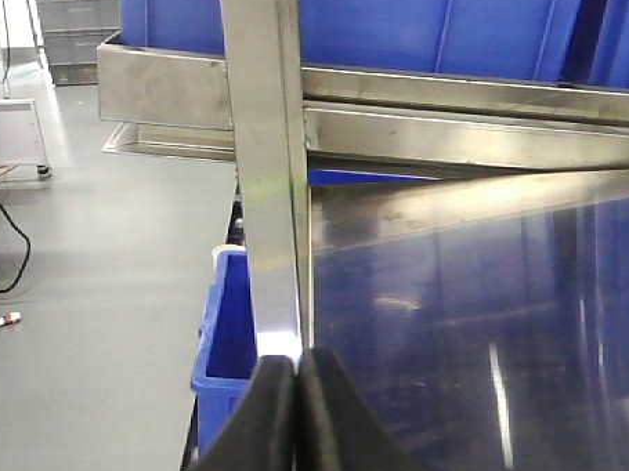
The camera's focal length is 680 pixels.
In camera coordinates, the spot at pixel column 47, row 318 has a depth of 1958 millimetres.
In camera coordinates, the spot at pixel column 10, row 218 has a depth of 2566 millimetres.
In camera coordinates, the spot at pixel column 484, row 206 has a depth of 580 millimetres.
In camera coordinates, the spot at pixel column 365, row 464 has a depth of 82 millimetres.
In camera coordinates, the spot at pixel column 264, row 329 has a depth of 703 millimetres.
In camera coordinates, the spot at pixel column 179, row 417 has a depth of 1561 millimetres.
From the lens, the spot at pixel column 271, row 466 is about 82 millimetres away.
